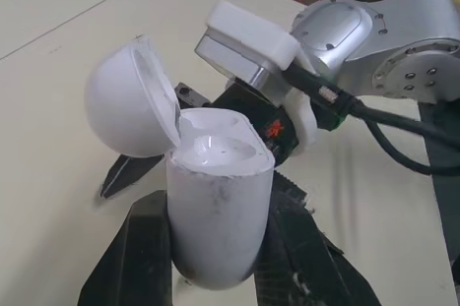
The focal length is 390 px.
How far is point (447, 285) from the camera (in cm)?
26.2
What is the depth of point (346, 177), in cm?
31.9
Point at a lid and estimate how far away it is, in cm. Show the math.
Location: (131, 101)
Edges: (107, 58), (156, 155)
Apparent span = sqrt((156 - 107)^2 + (155 - 58)^2) = 109 px
Real span: about 2.0 cm
Depth = focal length * real span / apparent span = 390 * 2.0 / 109 = 7.2 cm
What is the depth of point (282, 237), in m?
0.070
